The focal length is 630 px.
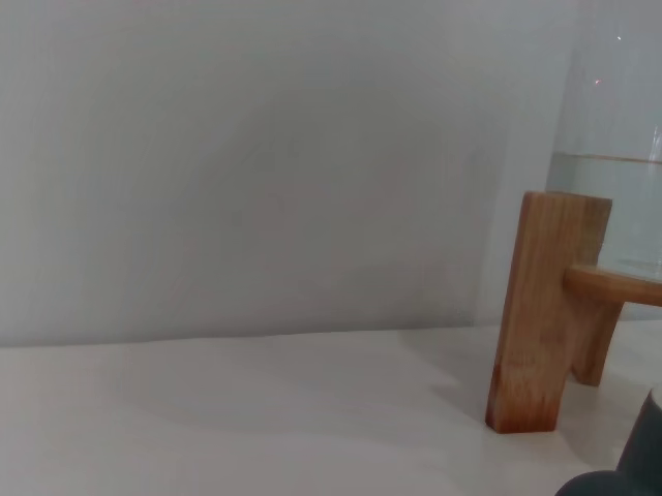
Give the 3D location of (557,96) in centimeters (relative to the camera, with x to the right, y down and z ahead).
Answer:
(21.6, -14.4, 59.1)

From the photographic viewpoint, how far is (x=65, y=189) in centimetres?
42.1

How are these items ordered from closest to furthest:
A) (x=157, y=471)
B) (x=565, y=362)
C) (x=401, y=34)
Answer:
(x=157, y=471), (x=565, y=362), (x=401, y=34)

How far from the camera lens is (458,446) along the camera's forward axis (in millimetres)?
349

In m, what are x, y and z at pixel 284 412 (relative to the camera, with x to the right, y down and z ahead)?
(-0.022, 0.094, 0.364)

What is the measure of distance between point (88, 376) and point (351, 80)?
28.6 centimetres

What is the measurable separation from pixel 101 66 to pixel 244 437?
254 millimetres

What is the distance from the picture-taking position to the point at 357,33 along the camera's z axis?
48.4 cm

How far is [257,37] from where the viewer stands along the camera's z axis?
1.480 ft

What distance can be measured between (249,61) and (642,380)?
15.37 inches

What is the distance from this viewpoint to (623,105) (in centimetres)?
37.1

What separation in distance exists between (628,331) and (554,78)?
0.896 feet

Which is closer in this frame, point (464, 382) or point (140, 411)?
point (140, 411)

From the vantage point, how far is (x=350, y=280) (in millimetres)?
535

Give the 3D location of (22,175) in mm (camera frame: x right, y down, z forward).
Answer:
(-193, -49, 407)

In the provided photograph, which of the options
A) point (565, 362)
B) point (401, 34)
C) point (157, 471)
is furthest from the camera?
point (401, 34)

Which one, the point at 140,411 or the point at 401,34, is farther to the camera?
the point at 401,34

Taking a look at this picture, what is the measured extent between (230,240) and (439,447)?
0.728 ft

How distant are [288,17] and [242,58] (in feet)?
0.150

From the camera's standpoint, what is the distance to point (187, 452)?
1.014 ft

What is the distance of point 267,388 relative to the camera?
39.6 cm

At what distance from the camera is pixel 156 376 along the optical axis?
1.294 feet

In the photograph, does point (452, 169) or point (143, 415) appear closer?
point (143, 415)
